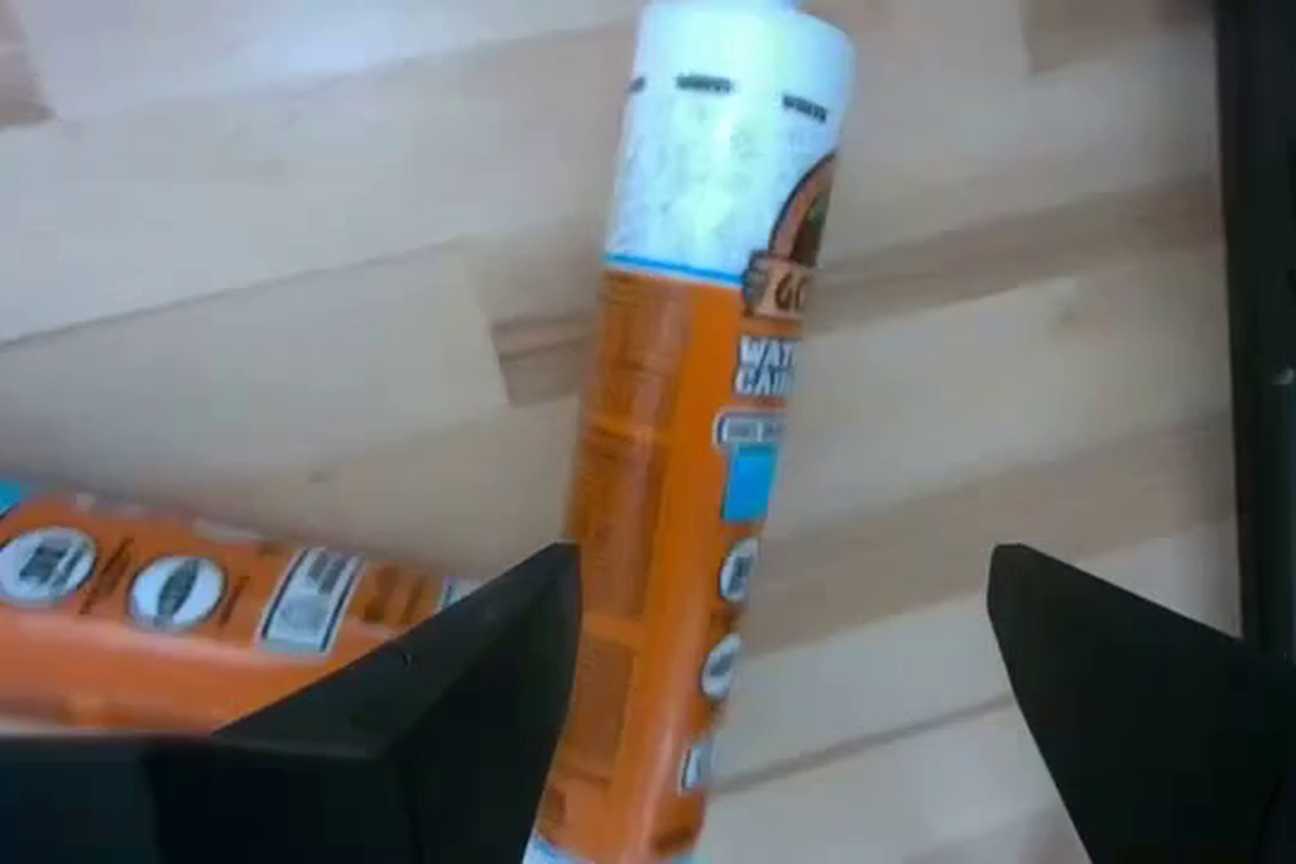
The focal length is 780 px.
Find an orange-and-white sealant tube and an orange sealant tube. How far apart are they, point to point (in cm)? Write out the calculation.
Orange-and-white sealant tube: at (745, 63), depth ≈ 14.9 cm
Orange sealant tube: at (142, 620), depth ≈ 15.3 cm
Offset across the image ≈ 16.0 cm
Depth offset = 15.3 − 14.9 = 0.4 cm
Straight-line distance = √(offset across the image² + depth offset²) = √(16.0² + 0.4²) = 16.0 cm
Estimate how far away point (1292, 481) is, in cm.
22.0
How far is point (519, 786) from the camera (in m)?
0.09
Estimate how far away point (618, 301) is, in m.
0.16
